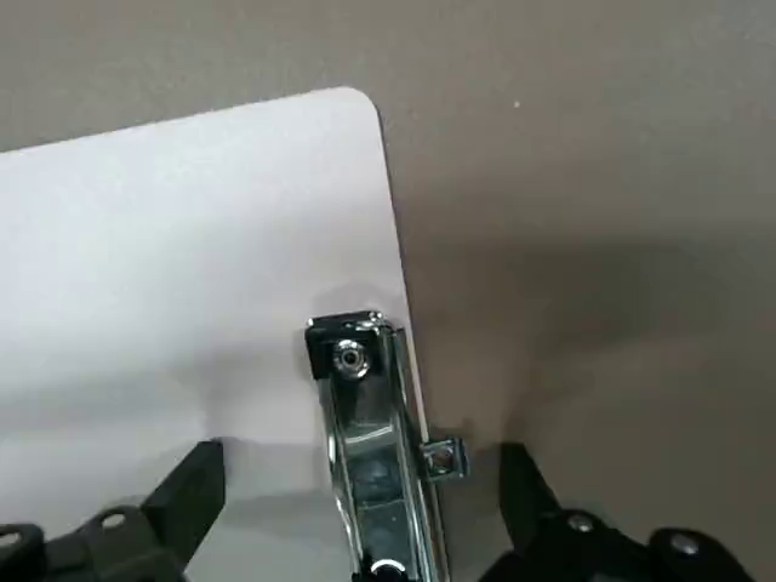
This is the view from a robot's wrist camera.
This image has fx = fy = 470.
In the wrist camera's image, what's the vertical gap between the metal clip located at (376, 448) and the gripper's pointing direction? up 1.1 cm
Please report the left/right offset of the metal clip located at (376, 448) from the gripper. right 0.5 cm
